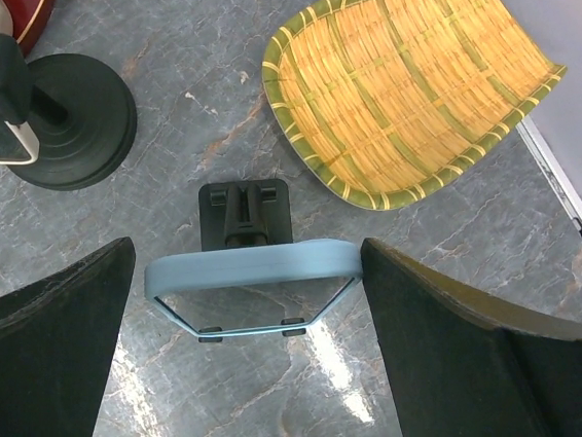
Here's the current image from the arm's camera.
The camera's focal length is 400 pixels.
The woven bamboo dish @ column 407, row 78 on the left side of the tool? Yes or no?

no

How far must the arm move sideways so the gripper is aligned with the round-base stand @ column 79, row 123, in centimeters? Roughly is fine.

left: 13 centimeters

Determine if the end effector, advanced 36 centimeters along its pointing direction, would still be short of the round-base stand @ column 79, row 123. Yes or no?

no

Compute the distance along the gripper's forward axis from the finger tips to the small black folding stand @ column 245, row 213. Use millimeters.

roughly 75 millimeters

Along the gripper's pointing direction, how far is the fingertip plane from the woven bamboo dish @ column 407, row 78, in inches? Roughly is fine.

roughly 8 inches

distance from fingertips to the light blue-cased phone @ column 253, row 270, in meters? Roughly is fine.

roughly 0.02 meters

